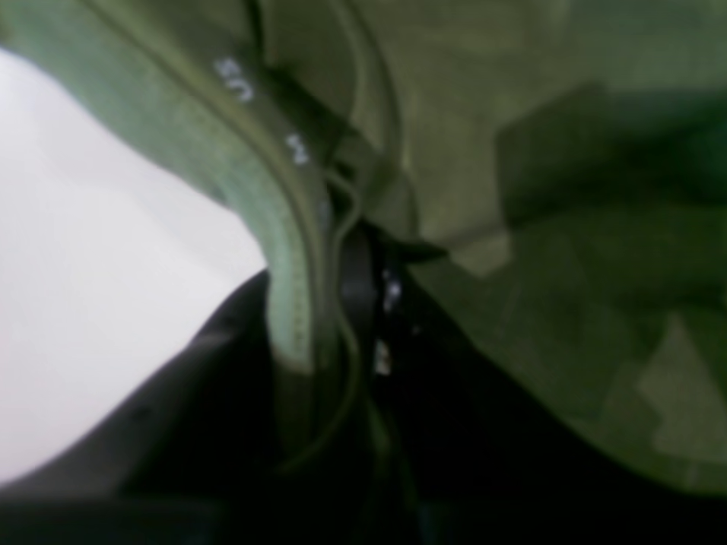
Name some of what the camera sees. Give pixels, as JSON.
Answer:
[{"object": "ribbed collar", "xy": [289, 248]}]

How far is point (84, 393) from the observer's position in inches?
8.32

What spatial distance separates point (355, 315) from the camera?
0.099 metres

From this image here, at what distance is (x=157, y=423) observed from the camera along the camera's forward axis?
2.23 inches

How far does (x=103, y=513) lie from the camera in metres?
0.036

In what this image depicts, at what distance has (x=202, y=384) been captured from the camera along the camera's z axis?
0.213 feet

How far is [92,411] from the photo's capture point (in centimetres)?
21.5
